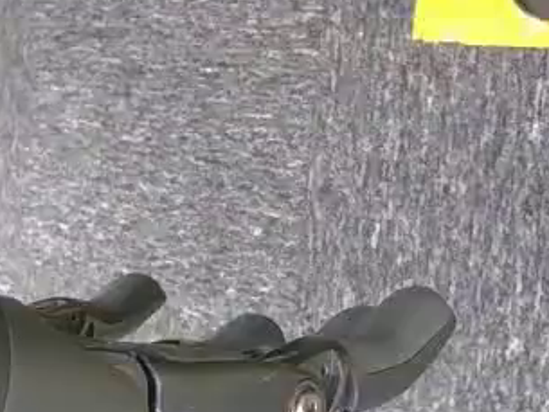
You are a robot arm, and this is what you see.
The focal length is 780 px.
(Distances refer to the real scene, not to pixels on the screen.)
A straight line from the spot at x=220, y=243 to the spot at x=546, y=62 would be 427 mm long.
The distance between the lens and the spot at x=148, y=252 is 1013 mm.
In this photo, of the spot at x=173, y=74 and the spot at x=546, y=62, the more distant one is the spot at x=173, y=74.
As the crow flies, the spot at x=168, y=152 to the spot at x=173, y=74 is 97 mm.
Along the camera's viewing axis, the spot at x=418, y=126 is 751 mm out.
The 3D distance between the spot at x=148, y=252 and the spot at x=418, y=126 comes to 422 mm.
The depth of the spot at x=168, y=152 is 982 mm.
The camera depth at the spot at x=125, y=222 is 1042 mm.
